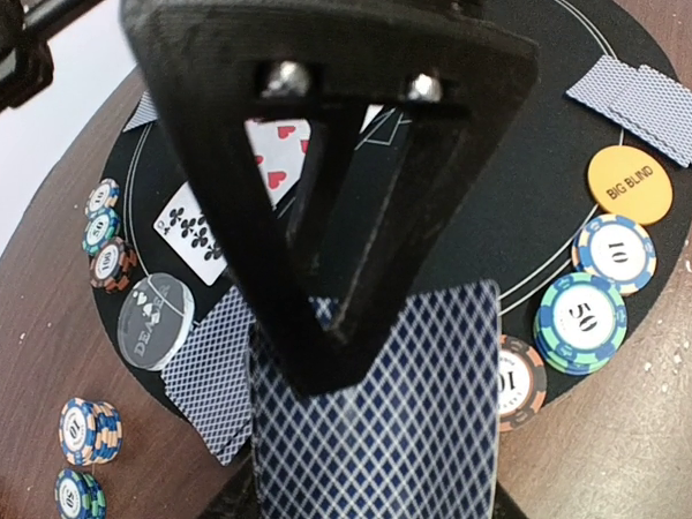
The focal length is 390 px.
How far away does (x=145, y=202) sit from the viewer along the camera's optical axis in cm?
27.4

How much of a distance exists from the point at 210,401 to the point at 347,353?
0.461 feet

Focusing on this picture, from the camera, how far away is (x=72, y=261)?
287 mm

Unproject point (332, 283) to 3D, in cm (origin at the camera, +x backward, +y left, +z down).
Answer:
(-19.4, 0.7, 1.2)

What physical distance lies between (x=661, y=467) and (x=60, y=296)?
1.378ft

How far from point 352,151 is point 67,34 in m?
0.467

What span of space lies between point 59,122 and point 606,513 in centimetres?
60.3

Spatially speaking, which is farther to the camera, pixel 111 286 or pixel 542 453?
pixel 111 286

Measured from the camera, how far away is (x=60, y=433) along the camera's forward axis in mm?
188

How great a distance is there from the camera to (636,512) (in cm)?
10.7

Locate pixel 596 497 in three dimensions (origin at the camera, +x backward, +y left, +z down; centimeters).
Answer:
(-11.6, -10.3, 9.9)

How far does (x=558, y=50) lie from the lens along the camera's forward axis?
213 mm

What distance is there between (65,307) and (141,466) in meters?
0.161

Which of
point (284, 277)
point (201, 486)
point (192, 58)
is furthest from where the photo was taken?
point (201, 486)

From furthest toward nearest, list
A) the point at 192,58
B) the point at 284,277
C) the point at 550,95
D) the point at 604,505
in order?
the point at 550,95 > the point at 604,505 > the point at 284,277 > the point at 192,58

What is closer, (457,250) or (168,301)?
(457,250)

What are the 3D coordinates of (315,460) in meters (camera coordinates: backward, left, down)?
(-0.073, 0.007, 0.042)

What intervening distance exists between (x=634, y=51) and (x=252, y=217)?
11.54 inches

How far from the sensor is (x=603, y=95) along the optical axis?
18.6cm

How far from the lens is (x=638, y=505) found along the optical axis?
0.108 m

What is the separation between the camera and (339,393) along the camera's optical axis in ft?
0.255

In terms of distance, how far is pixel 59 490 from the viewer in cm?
18.2

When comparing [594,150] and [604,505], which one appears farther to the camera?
[594,150]
